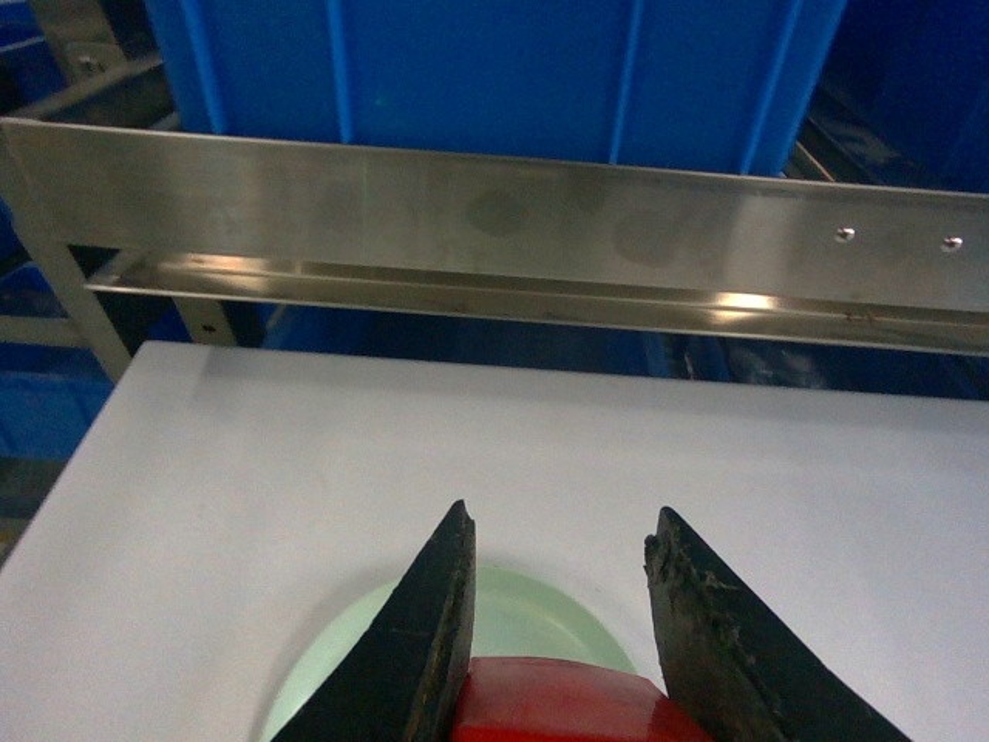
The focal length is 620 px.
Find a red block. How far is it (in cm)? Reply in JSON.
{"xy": [563, 705], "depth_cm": 7.6}
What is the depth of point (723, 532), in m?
0.379
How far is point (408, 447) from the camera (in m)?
0.406
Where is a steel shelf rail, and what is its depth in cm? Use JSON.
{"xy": [495, 232], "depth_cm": 33.0}
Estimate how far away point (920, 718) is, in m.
0.315
